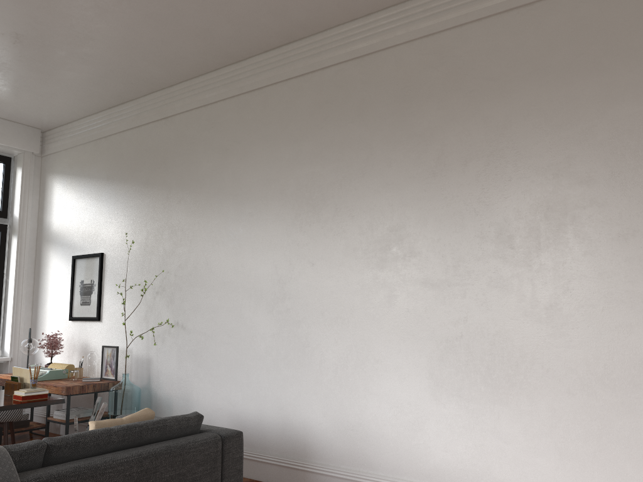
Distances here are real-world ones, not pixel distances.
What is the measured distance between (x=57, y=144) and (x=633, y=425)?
7.30 m

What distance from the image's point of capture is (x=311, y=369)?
4749 millimetres

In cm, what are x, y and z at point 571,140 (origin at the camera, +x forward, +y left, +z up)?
(370, -166, 75)

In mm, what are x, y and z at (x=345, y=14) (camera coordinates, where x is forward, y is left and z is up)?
(4720, -205, 2028)

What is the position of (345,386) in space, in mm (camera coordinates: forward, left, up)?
(4531, -197, -1089)

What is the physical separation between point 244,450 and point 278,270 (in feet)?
5.50

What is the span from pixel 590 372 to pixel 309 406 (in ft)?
7.36

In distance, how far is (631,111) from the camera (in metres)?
3.50

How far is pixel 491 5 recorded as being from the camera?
409 cm

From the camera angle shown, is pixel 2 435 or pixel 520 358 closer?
pixel 520 358

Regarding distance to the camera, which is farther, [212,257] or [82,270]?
[82,270]

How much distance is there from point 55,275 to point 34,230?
840mm

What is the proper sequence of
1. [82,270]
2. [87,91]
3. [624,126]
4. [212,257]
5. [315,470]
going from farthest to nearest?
[82,270]
[87,91]
[212,257]
[315,470]
[624,126]

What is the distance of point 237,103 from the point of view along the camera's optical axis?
5594 millimetres

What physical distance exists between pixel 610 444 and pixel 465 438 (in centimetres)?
92

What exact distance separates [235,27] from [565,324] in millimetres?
3659

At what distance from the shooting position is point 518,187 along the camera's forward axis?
12.7ft

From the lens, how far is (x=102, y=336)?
655cm

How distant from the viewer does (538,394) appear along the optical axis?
3.66 metres

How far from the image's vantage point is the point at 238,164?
550 centimetres

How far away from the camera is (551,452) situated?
358cm

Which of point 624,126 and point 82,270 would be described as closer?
point 624,126

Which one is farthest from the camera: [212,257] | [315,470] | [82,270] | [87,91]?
[82,270]
